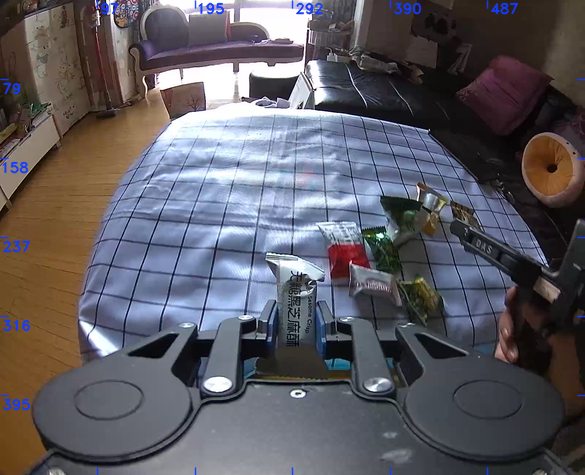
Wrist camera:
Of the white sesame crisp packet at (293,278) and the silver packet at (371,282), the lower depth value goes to the white sesame crisp packet.
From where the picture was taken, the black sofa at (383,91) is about 138 cm away.
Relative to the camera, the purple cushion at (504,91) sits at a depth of 123 cm.
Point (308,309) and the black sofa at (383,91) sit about 161 cm from each other.
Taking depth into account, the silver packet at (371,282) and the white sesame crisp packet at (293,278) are 15 cm apart.
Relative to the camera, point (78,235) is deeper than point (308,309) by 88 cm.
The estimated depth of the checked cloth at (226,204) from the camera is 33 cm.
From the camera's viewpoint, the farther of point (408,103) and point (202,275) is point (408,103).
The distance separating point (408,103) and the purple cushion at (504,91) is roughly 80 cm.
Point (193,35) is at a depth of 200 cm.
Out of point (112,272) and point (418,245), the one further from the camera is point (418,245).
